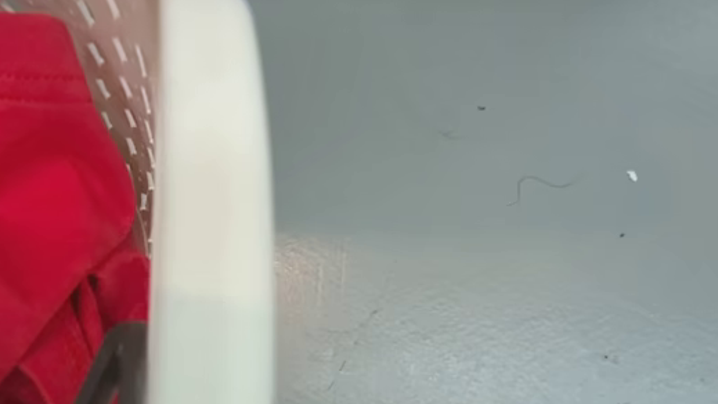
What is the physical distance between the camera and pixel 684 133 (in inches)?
10.06

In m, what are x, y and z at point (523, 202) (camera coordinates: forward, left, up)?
(0.241, -0.051, -0.001)

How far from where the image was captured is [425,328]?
0.734 feet

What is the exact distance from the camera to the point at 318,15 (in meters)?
0.25

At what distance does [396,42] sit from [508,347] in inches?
4.29

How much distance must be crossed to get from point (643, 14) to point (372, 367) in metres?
0.15

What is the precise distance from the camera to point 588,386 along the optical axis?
225mm

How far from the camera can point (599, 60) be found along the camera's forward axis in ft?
0.85

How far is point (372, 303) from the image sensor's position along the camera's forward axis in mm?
224

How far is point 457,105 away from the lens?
0.25 m

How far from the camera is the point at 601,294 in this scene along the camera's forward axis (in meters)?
0.23

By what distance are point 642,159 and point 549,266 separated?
0.155 feet

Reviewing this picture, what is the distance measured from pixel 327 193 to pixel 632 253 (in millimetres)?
98

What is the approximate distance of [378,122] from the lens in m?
0.24

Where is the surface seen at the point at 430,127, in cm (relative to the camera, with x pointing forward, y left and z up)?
(24.5, -2.2, 2.4)

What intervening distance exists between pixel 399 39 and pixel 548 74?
0.165ft

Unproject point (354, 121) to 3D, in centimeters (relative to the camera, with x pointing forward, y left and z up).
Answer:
(24.3, 0.2, 2.7)
